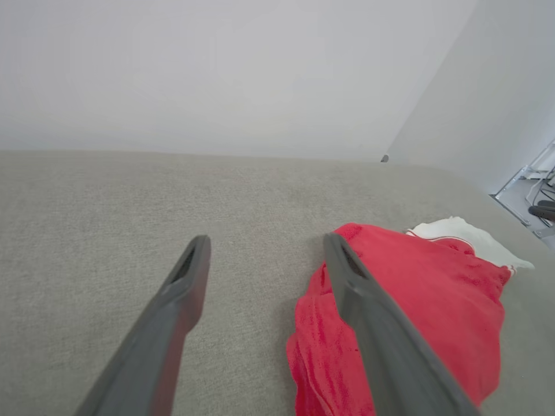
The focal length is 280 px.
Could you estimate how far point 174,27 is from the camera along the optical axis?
1.293ft

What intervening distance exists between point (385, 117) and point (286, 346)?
65.9cm

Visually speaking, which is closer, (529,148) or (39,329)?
(39,329)

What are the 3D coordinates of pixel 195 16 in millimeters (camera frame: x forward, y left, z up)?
(396, 120, 281)

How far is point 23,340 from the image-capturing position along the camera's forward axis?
0.605ft

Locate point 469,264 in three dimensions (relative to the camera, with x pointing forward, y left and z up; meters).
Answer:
(0.314, -0.210, -0.062)

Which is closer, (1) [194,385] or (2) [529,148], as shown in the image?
(1) [194,385]

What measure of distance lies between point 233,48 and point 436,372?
1.645ft

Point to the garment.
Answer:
(419, 289)

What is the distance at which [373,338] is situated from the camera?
2.55 inches

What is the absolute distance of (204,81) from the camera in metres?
0.467

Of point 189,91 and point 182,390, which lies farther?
point 189,91

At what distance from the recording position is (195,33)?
412mm

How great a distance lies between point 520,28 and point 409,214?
0.785 metres

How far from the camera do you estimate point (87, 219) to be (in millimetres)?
271

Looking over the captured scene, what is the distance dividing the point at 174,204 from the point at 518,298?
17.71 inches

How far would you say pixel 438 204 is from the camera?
48.2 centimetres

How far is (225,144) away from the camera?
0.569 meters
